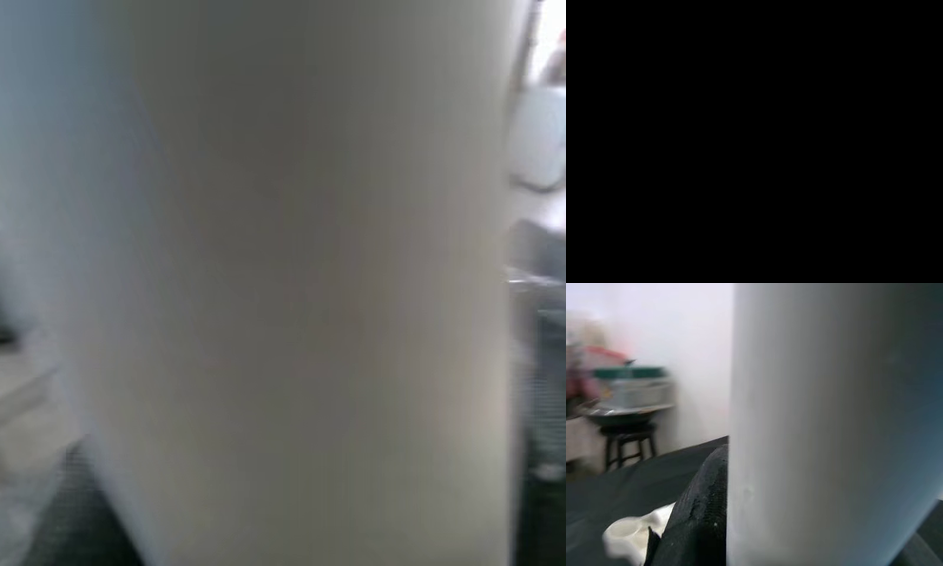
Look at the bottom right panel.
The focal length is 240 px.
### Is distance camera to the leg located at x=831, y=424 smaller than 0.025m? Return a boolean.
false

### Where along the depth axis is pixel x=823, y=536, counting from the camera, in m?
Looks like 0.070m.

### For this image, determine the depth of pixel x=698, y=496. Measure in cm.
Looks like 7.1cm.

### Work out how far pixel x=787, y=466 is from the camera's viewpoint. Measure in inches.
Close to 2.6in.

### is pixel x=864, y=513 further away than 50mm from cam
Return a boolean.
true

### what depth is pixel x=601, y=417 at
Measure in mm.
Roughly 894mm from the viewpoint.

